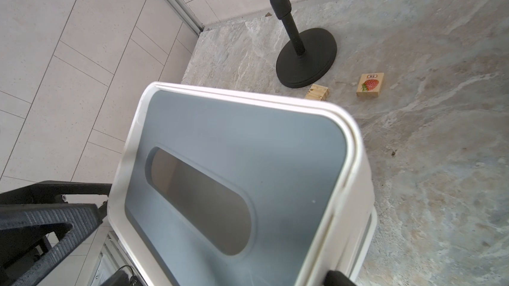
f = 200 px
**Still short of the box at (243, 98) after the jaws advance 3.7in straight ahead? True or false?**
False

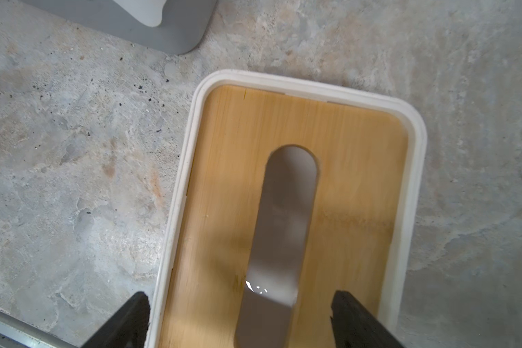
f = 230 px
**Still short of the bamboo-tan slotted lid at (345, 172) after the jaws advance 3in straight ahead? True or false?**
False

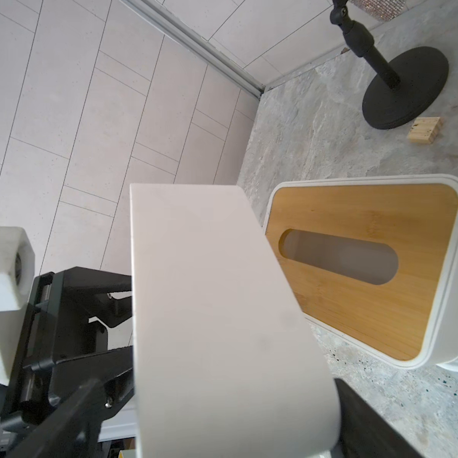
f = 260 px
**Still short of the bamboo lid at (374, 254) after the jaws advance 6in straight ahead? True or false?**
False

